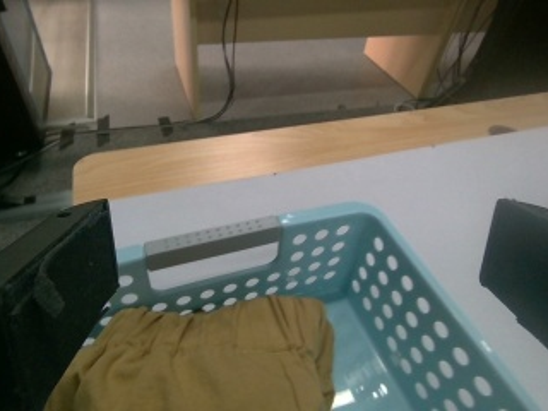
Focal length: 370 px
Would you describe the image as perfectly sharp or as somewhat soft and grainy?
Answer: Somewhat soft and grainy.
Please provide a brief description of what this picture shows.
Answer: A light blue perforated plastic basket with a grey handle holds a mustard-brown piece of fabric on a table, with dark gripper fingers visible at both sides.
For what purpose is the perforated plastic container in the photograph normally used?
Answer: Holding or carrying items, such as laundry.
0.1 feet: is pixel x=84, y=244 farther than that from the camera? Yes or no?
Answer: Yes.
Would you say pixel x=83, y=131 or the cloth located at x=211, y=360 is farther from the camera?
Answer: Pixel x=83, y=131.
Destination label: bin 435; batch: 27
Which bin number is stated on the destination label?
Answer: Bin 435.
